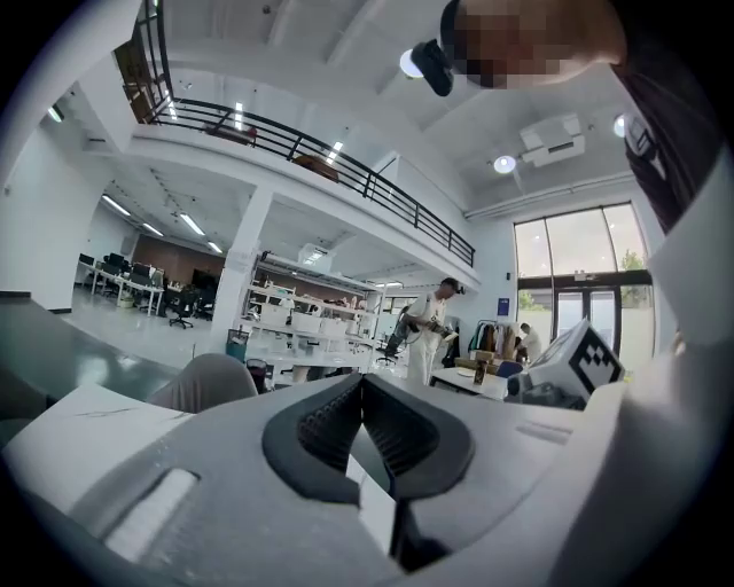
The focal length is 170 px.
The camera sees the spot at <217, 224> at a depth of 348 cm.
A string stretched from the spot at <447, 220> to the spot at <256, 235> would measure 457 cm.
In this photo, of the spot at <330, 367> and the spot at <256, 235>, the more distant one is the spot at <330, 367>.
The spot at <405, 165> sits 360 cm from the camera.
